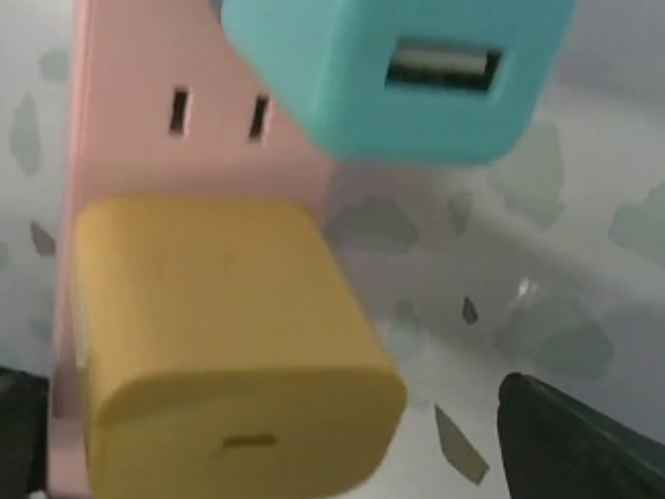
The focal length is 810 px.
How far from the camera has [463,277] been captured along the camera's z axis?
161 millimetres

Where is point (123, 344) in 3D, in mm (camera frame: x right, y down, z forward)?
(-26, 12, 98)

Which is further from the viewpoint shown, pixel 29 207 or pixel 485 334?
pixel 29 207

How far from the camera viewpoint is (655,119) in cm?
13.7

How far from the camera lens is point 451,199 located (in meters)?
0.158

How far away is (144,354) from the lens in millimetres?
96

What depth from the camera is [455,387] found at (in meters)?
0.168

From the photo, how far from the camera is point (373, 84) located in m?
0.079

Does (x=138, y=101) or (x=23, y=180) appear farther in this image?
(x=23, y=180)

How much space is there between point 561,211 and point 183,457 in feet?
0.273

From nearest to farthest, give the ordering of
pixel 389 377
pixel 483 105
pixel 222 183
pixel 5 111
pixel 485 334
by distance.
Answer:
pixel 483 105, pixel 389 377, pixel 222 183, pixel 485 334, pixel 5 111

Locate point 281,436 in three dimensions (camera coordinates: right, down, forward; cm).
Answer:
(-0.7, 2.5, 10.5)

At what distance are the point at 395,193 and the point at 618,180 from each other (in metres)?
0.042

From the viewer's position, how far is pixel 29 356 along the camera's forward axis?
238mm

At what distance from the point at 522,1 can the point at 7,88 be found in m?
0.172

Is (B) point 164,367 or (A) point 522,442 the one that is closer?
(B) point 164,367

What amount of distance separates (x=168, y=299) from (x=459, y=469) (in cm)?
9.2

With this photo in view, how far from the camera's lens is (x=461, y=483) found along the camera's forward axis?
6.80 inches

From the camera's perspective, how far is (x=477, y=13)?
0.078 meters

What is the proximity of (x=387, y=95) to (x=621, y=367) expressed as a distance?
0.092m

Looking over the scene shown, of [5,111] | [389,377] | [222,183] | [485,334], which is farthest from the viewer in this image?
[5,111]

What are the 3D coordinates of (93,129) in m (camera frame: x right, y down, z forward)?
(-0.035, -0.018, 0.117)

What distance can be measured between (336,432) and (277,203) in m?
0.041
